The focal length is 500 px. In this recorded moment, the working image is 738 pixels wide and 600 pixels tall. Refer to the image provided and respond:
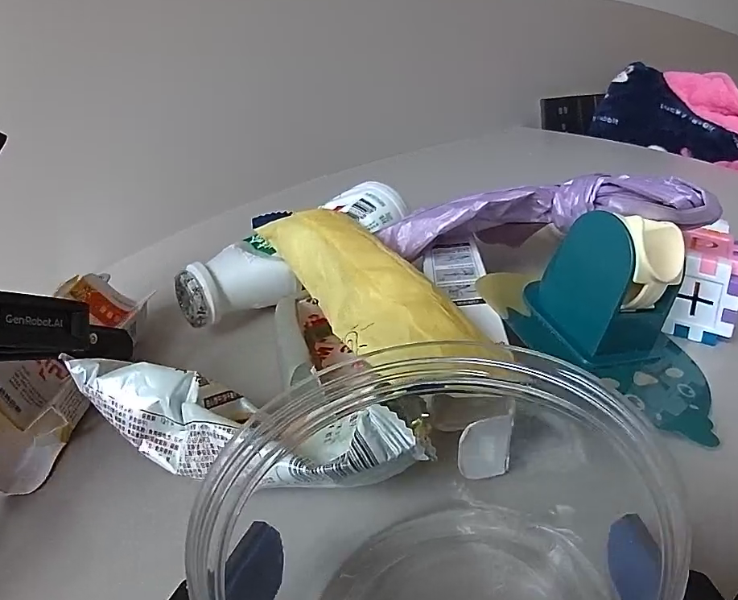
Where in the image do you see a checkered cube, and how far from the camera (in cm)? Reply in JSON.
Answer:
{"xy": [710, 290], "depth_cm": 16.7}

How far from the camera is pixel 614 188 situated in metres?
0.174

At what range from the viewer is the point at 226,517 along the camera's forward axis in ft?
0.341

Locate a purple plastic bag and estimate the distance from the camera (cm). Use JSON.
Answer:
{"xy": [557, 200], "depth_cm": 19.6}

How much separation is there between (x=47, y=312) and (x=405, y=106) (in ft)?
1.604

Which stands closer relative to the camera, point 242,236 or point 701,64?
point 242,236

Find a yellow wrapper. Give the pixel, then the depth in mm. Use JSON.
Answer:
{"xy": [381, 290], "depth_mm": 158}

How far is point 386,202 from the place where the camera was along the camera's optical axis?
0.290 m

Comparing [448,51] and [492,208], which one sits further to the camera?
[448,51]

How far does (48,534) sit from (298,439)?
0.426 ft

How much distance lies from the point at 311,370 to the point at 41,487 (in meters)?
0.146

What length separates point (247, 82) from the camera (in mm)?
458

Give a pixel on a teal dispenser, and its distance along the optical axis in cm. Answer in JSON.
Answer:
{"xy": [596, 290], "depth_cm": 15.5}

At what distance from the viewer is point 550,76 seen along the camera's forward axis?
66.1 cm

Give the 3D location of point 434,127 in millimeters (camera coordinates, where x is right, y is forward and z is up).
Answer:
(75, 594, 219)

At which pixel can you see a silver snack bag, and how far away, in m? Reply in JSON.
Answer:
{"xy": [187, 419], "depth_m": 0.144}

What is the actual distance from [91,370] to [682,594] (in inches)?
6.92

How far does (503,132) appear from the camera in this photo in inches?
24.97

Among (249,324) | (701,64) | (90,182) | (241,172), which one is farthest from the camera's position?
(701,64)

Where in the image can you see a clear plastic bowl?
(444, 580)

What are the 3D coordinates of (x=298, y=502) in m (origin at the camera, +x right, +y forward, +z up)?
(-0.023, 0.142, -0.061)

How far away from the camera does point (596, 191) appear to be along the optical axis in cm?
18.1

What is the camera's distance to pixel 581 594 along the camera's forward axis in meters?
0.098
